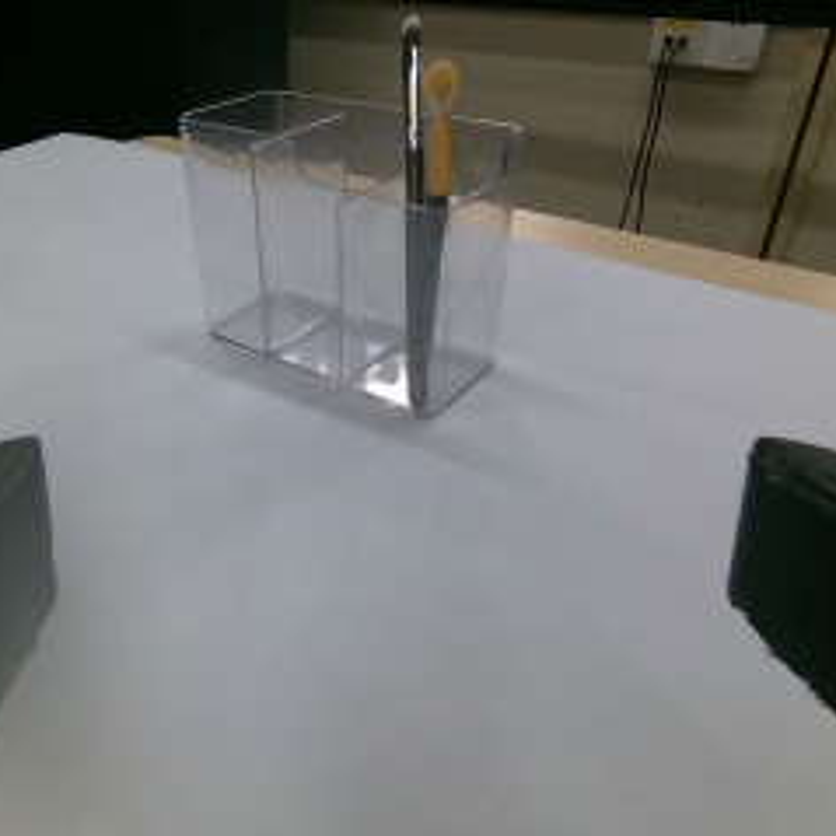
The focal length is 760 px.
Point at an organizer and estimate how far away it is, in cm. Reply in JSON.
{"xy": [355, 278], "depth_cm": 28.5}
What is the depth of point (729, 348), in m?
0.337
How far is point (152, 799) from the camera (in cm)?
17.4
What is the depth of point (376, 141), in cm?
31.7
